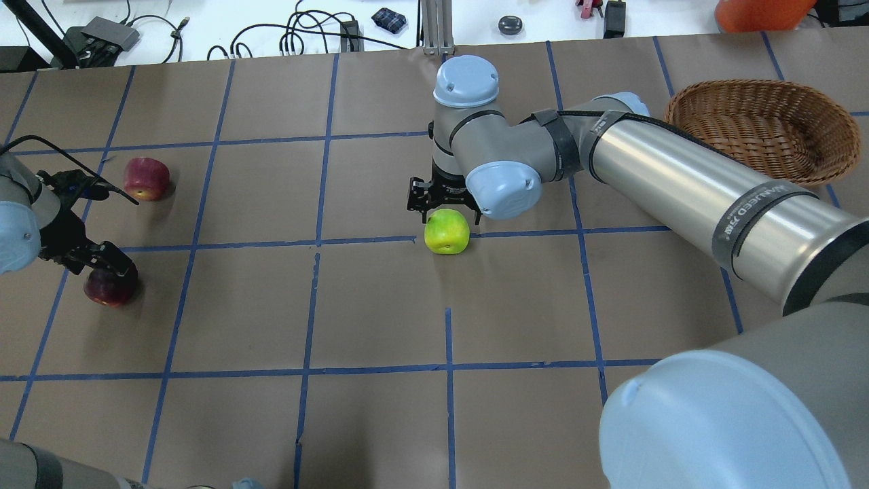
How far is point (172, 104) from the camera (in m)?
1.059
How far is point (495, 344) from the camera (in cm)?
79.7
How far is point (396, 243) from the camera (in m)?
0.885
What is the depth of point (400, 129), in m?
0.992
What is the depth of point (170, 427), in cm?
77.1
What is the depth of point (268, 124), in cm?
102.2
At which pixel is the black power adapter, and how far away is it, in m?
(615, 11), 1.176 m
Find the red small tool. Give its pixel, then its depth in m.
(586, 7), 1.204 m
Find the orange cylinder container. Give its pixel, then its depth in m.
(731, 16), 1.108 m
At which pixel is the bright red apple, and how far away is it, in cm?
(146, 178), 90.3 cm
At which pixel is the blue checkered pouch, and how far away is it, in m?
(394, 22), 1.208 m
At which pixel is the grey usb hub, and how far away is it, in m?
(99, 43), 1.223 m
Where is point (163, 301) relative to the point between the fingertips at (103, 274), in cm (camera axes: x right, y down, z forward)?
7.3, 5.3, 5.3
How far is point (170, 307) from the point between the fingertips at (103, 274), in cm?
11.8
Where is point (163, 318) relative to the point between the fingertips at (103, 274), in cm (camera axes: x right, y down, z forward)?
8.2, 8.2, 3.4
